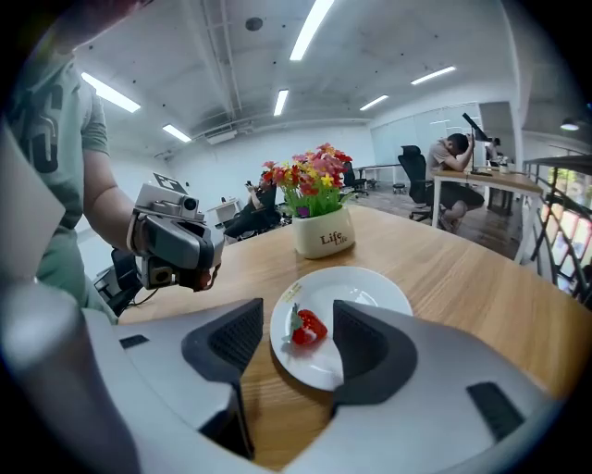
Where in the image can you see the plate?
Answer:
[375, 296]
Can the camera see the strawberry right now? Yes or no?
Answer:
yes
